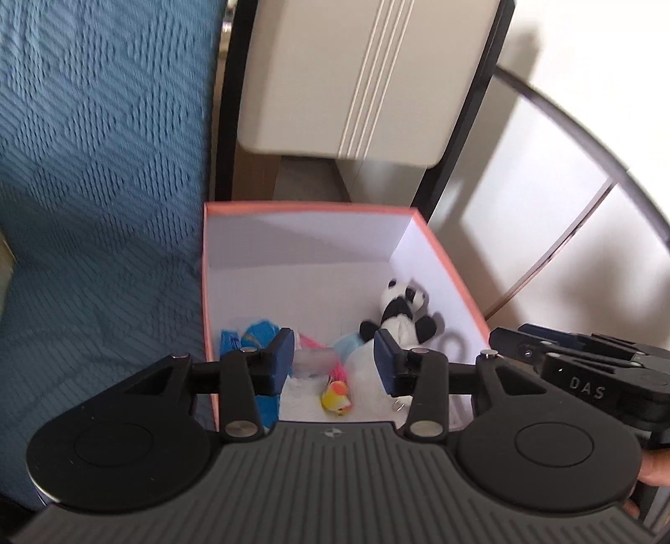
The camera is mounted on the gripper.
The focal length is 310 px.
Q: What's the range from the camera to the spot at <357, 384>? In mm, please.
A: approximately 367 mm
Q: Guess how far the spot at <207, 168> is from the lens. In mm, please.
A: approximately 341 mm
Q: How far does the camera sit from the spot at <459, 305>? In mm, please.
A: approximately 385 mm
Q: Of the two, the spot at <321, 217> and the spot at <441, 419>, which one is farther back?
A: the spot at <321, 217>
